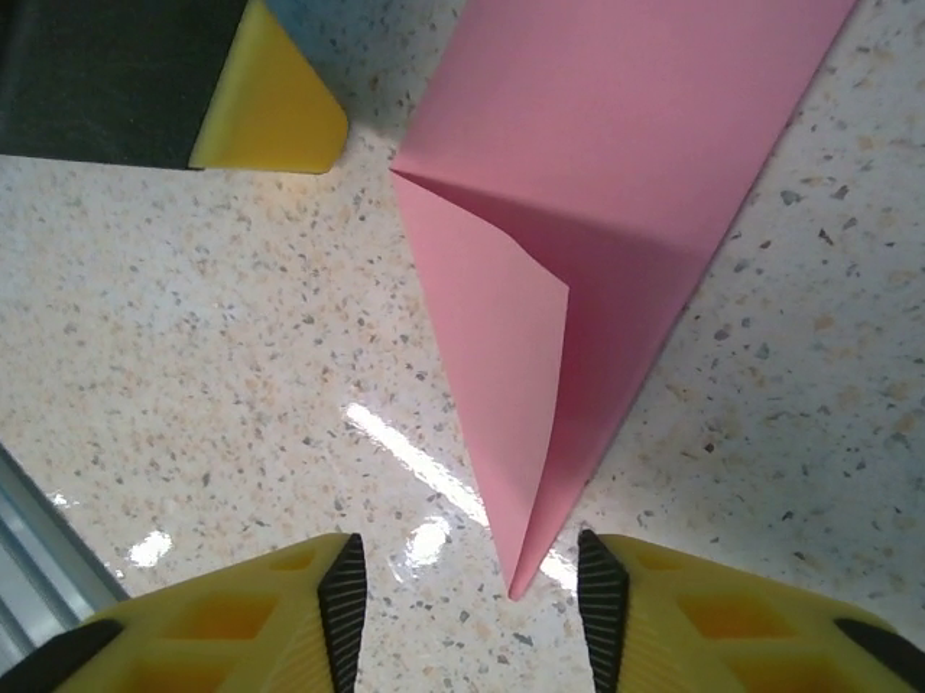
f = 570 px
can u tell if the paper at 578,217 is left or right of gripper Answer: Right
Robot, how far forward along the approach axis is the paper at 578,217 from your fingertips? Roughly is fine. Answer: 8 cm
Tell me whether the hand should shift up or down, as the wrist camera sees it, to point at the paper at 578,217. Answer: Up
